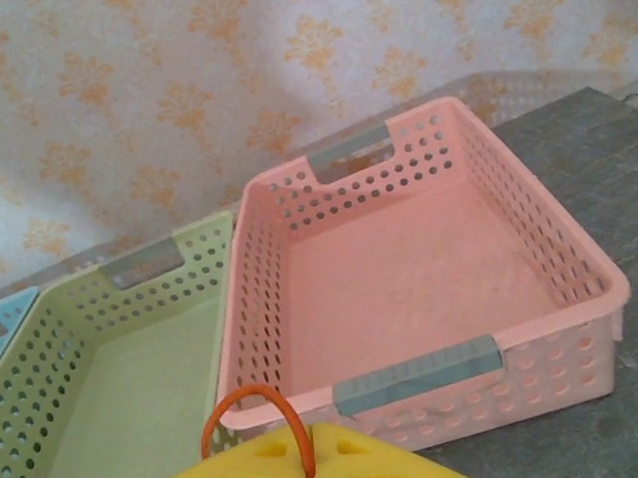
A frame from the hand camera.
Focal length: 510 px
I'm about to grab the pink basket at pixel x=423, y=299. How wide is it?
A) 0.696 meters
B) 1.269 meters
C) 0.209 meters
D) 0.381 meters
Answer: C) 0.209 meters
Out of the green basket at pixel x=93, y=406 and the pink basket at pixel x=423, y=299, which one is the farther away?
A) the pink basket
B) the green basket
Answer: B) the green basket
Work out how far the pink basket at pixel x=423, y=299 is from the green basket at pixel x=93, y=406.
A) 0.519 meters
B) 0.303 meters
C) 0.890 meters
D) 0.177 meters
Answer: B) 0.303 meters
